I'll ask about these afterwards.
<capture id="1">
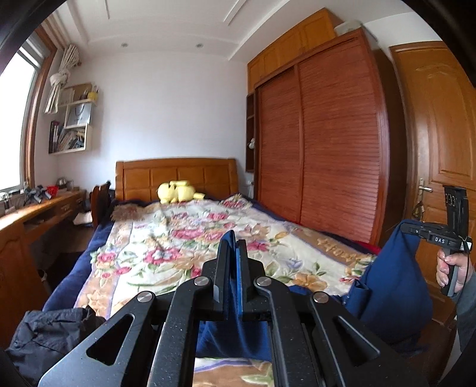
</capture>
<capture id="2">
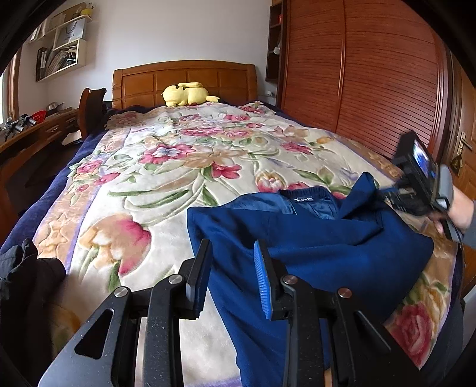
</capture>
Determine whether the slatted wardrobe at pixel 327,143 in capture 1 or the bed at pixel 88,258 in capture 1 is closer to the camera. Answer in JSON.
{"answer": "bed"}
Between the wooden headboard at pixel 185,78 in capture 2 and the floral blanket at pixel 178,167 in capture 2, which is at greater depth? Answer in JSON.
{"answer": "wooden headboard"}
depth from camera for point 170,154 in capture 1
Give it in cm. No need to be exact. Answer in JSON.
{"answer_cm": 198}
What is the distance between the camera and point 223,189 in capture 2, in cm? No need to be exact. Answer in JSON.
{"answer_cm": 43}
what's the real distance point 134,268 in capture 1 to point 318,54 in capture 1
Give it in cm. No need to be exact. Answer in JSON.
{"answer_cm": 181}
